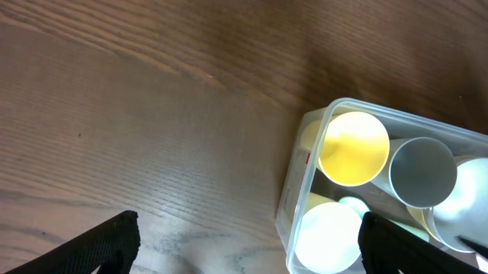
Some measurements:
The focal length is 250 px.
How far is the yellow bowl at 353,158 from where the picture was taken, in mm? Just the number.
Answer:
286
How much distance separates the camera from the container at 407,125, in mm? Just the number.
Answer:
256
Relative to where the hand is now, is the container at 407,125 left or right?
Answer:
right
